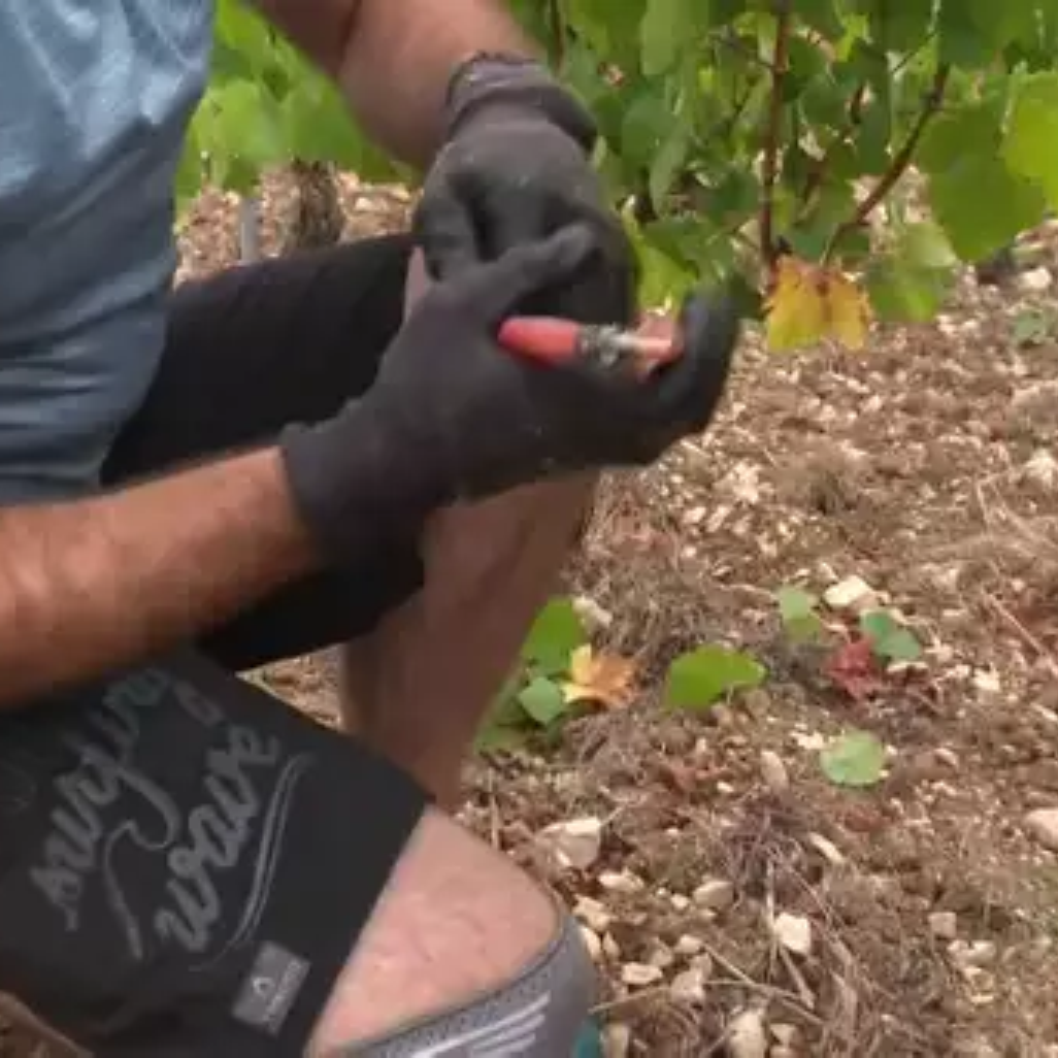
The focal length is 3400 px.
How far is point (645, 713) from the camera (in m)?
2.260
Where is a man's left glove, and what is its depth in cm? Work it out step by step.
Pixel: (524, 187)
Endpoints: (459, 69), (598, 323)
Span in pixels = sqrt((598 - 459)^2 + (323 - 69)^2) = 290 px
Actual span ≈ 14.1 cm
Distance = focal length * actual span / span in pixels = 3400 * 14.1 / 290 = 165.3 cm
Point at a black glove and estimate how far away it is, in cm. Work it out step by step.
Pixel: (493, 406)
Endpoints: (292, 484), (734, 313)
Span in pixels = sqrt((734 - 292)^2 + (484 - 313)^2) = 474 px
Actual span ≈ 20.7 cm
Distance = focal length * actual span / span in pixels = 3400 * 20.7 / 474 = 148.5 cm
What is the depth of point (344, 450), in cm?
149.1
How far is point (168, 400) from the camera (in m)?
1.834
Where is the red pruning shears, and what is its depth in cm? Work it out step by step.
Pixel: (592, 344)
Endpoints: (499, 335), (682, 351)
Span in pixels = sqrt((682 - 499)^2 + (351 - 335)^2) = 184 px
Actual span ≈ 8.0 cm
Distance = focal length * actual span / span in pixels = 3400 * 8.0 / 184 = 147.8 cm
